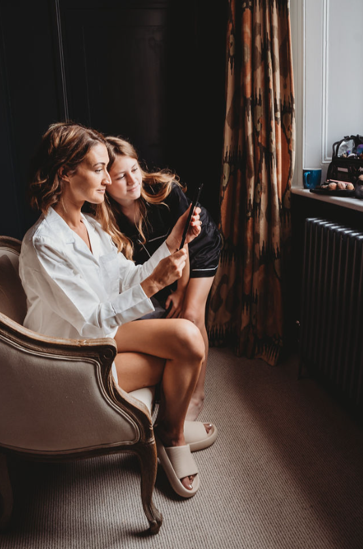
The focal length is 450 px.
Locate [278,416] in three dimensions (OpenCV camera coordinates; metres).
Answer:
(0.42, 0.61, 1.95)

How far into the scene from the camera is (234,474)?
1.64m

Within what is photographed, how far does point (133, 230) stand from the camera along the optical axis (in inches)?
76.9

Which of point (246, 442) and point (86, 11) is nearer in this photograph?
point (246, 442)

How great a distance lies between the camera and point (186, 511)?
1.50 metres

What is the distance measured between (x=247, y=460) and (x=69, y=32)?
2.18m

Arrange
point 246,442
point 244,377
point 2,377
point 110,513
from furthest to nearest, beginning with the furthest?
point 244,377, point 246,442, point 110,513, point 2,377

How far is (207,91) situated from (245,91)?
361 millimetres

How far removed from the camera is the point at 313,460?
1692 millimetres

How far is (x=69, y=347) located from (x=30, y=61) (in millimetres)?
1784

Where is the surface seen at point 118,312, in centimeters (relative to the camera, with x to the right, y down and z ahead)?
(-19, 11, 133)

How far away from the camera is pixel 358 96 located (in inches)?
88.4

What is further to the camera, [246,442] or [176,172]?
[176,172]

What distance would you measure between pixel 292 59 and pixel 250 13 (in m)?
0.31

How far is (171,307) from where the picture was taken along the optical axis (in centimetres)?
200

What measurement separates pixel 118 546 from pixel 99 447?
34 centimetres

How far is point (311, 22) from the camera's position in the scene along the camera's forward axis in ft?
7.03

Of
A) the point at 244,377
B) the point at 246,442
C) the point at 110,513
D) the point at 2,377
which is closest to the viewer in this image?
the point at 2,377

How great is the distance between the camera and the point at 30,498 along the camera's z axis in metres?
1.58

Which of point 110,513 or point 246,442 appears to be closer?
point 110,513

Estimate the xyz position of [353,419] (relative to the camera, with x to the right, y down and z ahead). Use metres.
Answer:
(0.73, 0.61, 1.91)

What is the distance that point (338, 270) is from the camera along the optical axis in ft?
6.03

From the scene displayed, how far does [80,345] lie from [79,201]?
51 centimetres
